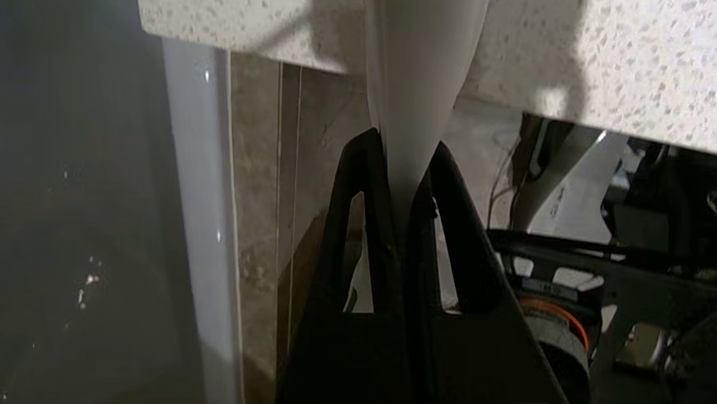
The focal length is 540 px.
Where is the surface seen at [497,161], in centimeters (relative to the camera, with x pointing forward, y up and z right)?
(126.9, 9.8, 32.7)

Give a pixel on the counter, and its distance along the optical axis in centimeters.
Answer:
[688, 20], 21.7 centimeters

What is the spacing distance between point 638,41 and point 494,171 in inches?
42.32

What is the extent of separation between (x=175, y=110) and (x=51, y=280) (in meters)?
0.673

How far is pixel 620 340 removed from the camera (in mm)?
411

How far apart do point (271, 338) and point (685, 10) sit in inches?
27.98

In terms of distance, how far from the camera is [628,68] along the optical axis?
0.769 ft

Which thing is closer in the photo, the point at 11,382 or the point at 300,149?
the point at 300,149

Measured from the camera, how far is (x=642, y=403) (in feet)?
1.433

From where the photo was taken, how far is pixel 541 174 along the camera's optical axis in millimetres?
1042

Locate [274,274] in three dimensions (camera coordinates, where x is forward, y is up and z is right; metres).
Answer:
(0.740, -0.098, -0.117)

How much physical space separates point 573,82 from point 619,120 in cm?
2.9

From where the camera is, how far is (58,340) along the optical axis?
1.163m

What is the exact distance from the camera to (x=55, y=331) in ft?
3.772

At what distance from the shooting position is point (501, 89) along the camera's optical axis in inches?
10.04

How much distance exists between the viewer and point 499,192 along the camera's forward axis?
126.5 cm

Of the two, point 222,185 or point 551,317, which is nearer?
point 551,317

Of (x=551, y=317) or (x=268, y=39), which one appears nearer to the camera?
(x=268, y=39)
